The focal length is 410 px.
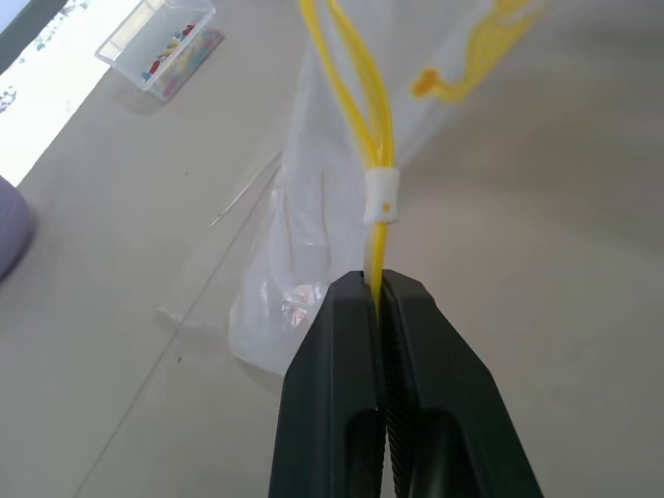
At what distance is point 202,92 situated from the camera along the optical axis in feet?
1.095

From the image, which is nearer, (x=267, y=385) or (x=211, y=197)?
(x=267, y=385)

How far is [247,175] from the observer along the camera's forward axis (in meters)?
0.246

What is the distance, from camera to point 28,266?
1.136 ft

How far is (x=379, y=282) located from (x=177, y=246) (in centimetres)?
19.3

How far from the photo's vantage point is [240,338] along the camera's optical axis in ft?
0.622

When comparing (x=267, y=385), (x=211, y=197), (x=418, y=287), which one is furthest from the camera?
(x=211, y=197)

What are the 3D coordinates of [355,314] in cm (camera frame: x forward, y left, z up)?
(7.4, -0.5, -1.1)

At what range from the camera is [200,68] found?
14.08 inches

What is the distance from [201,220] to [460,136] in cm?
15.7

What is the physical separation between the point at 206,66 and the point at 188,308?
237 millimetres

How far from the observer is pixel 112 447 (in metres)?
0.201

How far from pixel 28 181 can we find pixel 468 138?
1.560 ft

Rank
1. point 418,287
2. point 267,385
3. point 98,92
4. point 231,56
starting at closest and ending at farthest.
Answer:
point 418,287 → point 267,385 → point 231,56 → point 98,92

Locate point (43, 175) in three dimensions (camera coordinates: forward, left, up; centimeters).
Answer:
(43.0, 30.6, 8.4)

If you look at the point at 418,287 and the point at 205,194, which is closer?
the point at 418,287

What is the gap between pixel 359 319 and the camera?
73 millimetres

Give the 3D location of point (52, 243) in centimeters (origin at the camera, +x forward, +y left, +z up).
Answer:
(34.4, 23.6, 1.0)

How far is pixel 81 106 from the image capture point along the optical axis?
469 mm

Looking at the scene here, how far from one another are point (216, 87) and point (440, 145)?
221mm

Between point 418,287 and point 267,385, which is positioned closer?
point 418,287

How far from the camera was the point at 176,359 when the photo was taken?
0.672 ft
